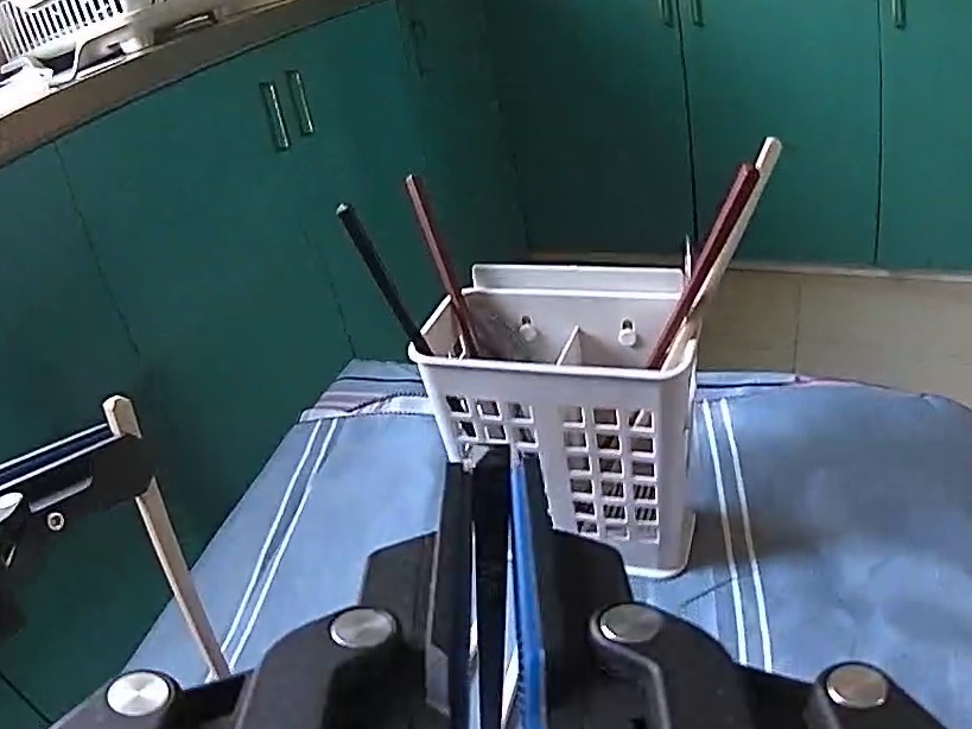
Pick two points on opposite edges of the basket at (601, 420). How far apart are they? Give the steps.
True size ≈ 13.4 cm
Edges: (435, 417), (689, 424)
Apparent size = √((689 − 435)² + (424 − 417)²) = 254 px
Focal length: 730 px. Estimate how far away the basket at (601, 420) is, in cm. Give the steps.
Depth = focal length × true size ÷ apparent size = 730 × 13.4 ÷ 254 = 38.5 cm
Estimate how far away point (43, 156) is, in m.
0.62
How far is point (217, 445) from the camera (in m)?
0.88
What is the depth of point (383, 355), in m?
1.24
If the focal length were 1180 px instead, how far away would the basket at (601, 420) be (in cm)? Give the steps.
Depth = focal length × true size ÷ apparent size = 1180 × 13.4 ÷ 254 = 62.3 cm
